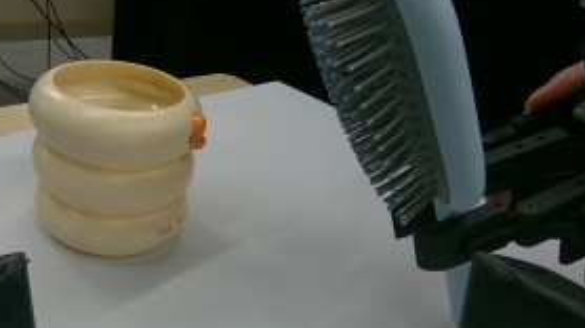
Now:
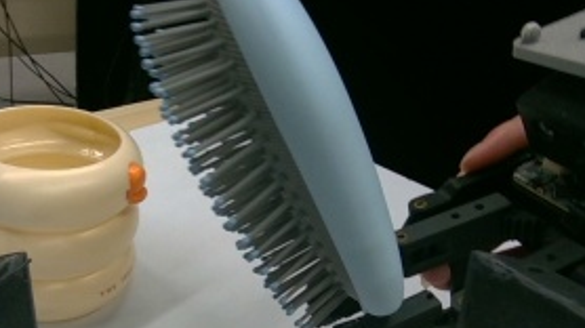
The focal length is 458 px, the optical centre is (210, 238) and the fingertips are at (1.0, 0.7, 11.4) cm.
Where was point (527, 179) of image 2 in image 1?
out of view
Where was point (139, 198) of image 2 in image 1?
[199, 145]
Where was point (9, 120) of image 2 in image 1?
[82, 73]
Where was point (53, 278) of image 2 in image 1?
[118, 215]
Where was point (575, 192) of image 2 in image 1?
out of view
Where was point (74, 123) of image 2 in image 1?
[138, 79]
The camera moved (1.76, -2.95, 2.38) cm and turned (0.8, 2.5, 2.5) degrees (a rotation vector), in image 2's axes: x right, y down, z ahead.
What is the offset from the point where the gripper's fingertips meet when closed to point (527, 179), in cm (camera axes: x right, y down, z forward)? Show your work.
In image 1: out of view, so can't triangulate
Depth by eye ≈ 18.0 cm
Right of the camera = (x − centre x) × depth ÷ focal length = (527 − 210) × 18.0 ÷ 458 = 12.5 cm
Down from the camera = (y − centre y) × depth ÷ focal length = (179 − 238) × 18.0 ÷ 458 = -2.3 cm
From the fingertips = (right, down, depth) − fingertips = (12.5, -2.3, 18.0) − (1.0, 0.7, 11.4) = (11.5, -3.0, 6.6) cm
Is that point where the fingertips would close? no
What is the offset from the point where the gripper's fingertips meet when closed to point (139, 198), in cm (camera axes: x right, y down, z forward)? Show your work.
In image 1: (199, 145)
Lens distortion: small
Corrected for the turn = (199, 145) rotated by (-0.8, -2.5, -2.5) degrees = (175, 152)
Shift in y = 152 − 198 = -46 px
Pixels from centre = 152 − 238 = -86 px
Depth = (focal length × move down − pixels from centre × move ahead) ÷ shift = (458 × (-2.95) − (-86) × 2.38) ÷ (-46) = (-1351.1 − (-204.68)) ÷ (-46) = -1146.42 ÷ (-46) = 24.9 cm
Right of the camera = (x − centre x) × depth ÷ focal length = (139 − 210) × 24.9 ÷ 458 = -3.9 cm
Down from the camera = (y − centre y) × depth ÷ focal length = (198 − 238) × 24.9 ÷ 458 = -2.2 cm
From the fingertips = (right, down, depth) − fingertips = (-3.9, -2.2, 24.9) − (1.0, 0.7, 11.4) = (-4.9, -2.9, 13.5) cm
Is that point where the fingertips would close? no
